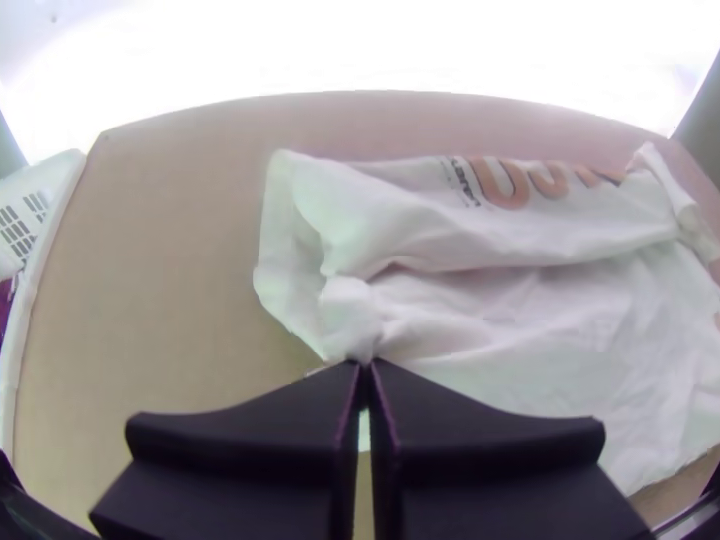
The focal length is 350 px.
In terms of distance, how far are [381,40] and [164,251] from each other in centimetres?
54.5

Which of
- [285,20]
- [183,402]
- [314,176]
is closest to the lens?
[183,402]

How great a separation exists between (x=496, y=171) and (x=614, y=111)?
2.327 feet

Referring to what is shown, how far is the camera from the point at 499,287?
24.8 centimetres

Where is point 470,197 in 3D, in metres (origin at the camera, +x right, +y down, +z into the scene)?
(0.100, -0.066, 0.298)

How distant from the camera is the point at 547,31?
0.527m

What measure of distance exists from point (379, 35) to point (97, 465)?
723 mm

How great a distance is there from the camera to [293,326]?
0.228m

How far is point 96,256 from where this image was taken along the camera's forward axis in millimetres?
257

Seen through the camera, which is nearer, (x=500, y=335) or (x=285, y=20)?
(x=500, y=335)

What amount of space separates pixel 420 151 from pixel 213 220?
0.222 metres

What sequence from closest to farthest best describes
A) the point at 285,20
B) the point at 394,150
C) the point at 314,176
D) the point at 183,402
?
1. the point at 183,402
2. the point at 314,176
3. the point at 394,150
4. the point at 285,20

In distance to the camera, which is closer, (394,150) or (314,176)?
(314,176)

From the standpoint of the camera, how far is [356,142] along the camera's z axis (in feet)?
1.162

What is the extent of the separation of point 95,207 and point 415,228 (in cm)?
33.3

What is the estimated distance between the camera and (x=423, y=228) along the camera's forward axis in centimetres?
23.8

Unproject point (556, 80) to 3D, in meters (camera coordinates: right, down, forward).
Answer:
(0.467, -0.455, 0.634)

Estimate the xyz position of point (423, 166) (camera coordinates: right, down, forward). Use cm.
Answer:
(5.9, -9.7, 30.8)

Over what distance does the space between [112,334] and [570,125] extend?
63.8cm

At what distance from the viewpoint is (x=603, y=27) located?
0.493 metres

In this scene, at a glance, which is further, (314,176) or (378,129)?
(378,129)

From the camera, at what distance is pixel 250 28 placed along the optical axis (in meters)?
0.481

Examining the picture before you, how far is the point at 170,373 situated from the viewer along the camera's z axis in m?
0.209
